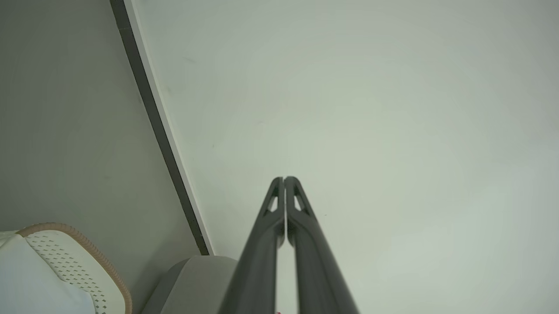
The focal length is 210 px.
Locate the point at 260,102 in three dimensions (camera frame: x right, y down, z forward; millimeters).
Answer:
(-63, -206, 676)

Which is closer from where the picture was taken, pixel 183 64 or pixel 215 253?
pixel 183 64

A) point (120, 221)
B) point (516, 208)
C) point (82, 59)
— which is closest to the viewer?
point (82, 59)

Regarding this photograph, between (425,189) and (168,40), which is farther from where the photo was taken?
(425,189)

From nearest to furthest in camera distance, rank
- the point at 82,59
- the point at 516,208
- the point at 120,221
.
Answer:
the point at 82,59
the point at 120,221
the point at 516,208

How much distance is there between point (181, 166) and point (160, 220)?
208mm

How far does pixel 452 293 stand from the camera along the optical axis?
1073 mm

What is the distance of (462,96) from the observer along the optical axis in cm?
63.0

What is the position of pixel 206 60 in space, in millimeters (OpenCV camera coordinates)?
(-220, -317, 624)

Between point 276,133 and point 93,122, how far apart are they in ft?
1.644

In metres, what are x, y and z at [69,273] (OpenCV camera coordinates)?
(-0.396, 0.199, 0.376)

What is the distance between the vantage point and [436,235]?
2.904 ft

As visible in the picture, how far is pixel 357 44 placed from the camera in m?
0.589

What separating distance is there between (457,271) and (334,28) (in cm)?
119.7

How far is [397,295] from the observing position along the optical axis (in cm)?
109.6

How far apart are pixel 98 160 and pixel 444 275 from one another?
4.786 feet

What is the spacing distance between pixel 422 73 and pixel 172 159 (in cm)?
87.1

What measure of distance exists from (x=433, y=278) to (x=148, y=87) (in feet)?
4.798

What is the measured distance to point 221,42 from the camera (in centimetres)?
59.9

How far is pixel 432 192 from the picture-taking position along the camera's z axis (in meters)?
0.793

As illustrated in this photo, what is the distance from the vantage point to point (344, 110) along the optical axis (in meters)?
0.677

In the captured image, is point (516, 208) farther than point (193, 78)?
Yes

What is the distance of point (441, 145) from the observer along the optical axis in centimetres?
70.8
